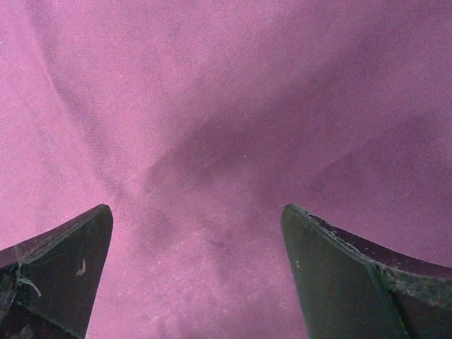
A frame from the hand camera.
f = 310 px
- How far ahead, along the approach direction, is the cloth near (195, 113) from the gripper fingers in meters? Format: JSON
- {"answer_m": 0.048}
